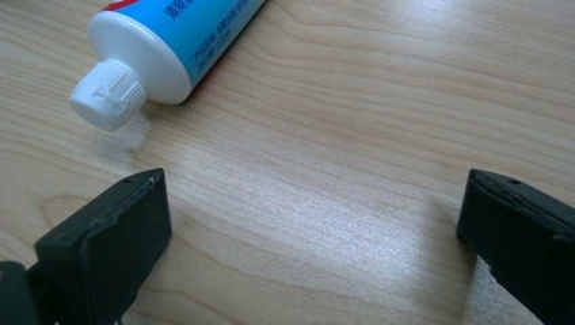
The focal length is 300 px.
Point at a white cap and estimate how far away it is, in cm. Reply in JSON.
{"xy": [109, 94], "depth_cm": 9.1}
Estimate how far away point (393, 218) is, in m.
0.101
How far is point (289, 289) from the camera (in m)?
0.091
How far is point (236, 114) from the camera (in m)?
0.120
